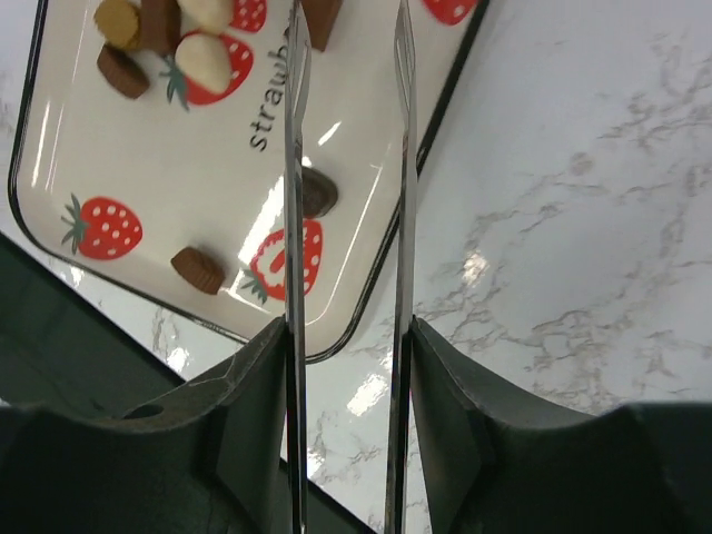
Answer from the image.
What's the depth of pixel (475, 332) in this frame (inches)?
About 10.9 inches from the camera.
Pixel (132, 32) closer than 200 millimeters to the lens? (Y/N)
N
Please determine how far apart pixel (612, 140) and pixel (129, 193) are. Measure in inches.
I'd say 12.1 inches.
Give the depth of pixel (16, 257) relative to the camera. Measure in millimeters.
That's 332 millimeters.
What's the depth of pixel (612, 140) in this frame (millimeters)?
Roughly 243 millimeters from the viewpoint.
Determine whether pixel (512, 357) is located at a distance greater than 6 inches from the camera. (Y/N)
Y
